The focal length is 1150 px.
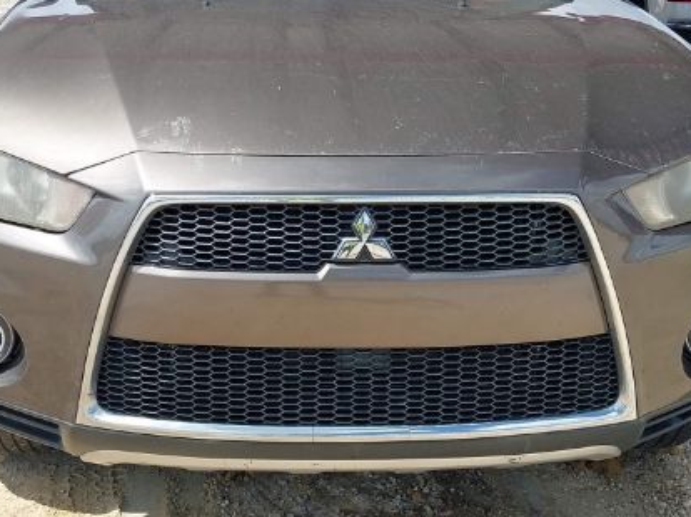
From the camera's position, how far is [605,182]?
232 centimetres

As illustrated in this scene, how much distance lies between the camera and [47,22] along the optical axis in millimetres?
2950

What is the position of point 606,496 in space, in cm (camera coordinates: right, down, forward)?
(71, 64, 317)

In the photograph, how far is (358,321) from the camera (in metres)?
2.24

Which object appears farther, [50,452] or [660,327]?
[50,452]

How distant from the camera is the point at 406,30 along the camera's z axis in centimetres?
287

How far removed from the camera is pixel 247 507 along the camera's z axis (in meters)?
3.05

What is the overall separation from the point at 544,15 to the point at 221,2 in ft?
2.90

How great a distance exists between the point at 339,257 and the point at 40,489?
136 cm

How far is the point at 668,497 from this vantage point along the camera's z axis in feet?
10.3

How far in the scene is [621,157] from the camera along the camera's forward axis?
7.83 feet

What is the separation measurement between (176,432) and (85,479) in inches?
38.5

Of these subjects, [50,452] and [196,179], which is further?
[50,452]

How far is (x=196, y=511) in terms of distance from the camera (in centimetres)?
303

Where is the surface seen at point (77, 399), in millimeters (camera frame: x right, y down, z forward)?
(-542, 285, 2312)

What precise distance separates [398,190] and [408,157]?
0.09 m

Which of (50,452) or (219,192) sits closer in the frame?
(219,192)

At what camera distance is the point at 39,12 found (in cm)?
307

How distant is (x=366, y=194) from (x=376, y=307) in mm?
220

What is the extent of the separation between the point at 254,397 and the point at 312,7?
1.25m

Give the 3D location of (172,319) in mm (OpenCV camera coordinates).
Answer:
(-336, 118, 2223)
